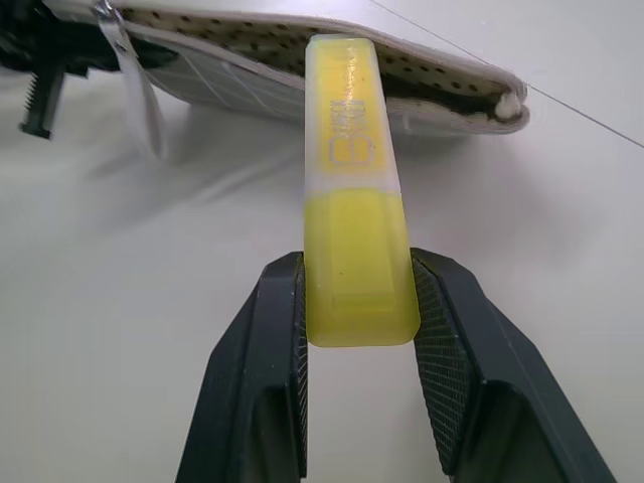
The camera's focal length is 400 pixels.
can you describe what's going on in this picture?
a dark gripper is holding a yellow, rounded rectangular item above a plain white surface. behind it lies an open pale pouch with a spotted lining and a zipper pull, and there's a black object off to the left.
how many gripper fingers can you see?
there are two gripper fingers in view.
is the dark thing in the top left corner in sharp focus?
no, it looks blurry.
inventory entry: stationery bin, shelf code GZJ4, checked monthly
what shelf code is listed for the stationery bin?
the shelf code is GZJ4.
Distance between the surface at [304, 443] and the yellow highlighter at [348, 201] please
roughly 0.055 meters
